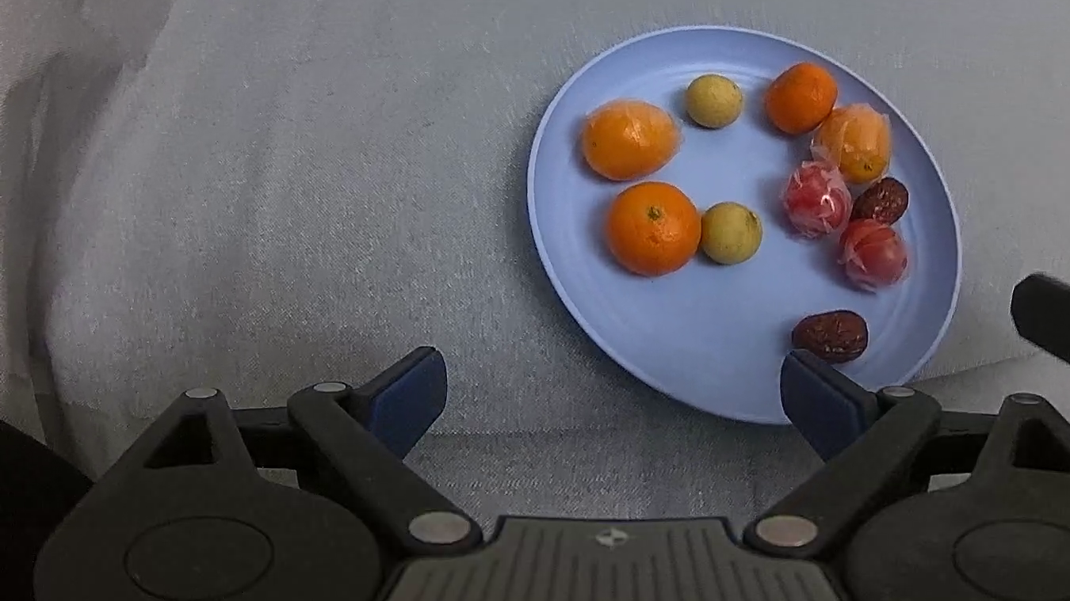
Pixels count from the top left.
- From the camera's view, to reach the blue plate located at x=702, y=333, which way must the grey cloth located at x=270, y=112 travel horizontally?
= right
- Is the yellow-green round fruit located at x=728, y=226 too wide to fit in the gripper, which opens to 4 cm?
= No.
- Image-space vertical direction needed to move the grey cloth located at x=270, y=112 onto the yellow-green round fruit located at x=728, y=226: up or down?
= down
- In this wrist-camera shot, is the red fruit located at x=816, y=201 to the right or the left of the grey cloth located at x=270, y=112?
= right
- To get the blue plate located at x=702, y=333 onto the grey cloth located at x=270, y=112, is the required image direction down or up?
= up
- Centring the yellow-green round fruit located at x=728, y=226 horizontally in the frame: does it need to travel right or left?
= left
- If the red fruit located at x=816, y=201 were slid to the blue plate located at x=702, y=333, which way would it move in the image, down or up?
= down
